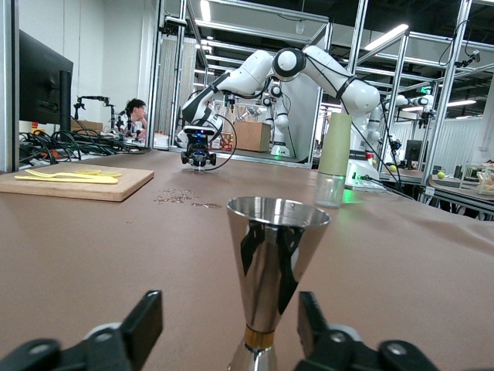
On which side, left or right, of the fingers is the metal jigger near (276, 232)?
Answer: right
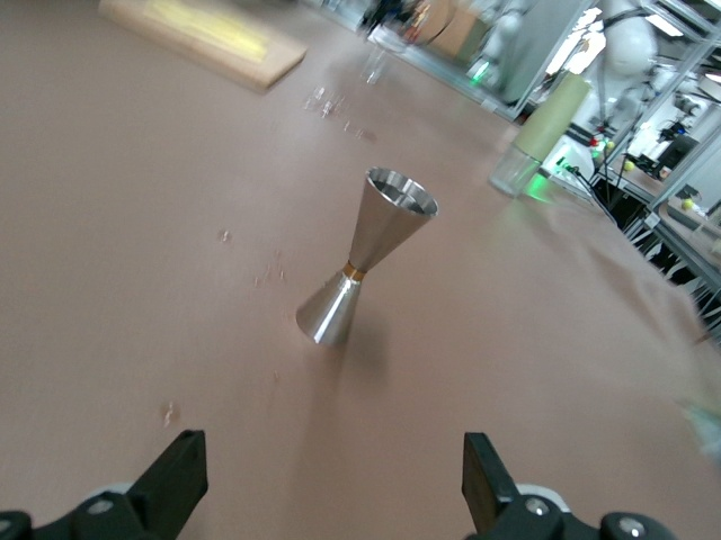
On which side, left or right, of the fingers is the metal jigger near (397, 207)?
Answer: right
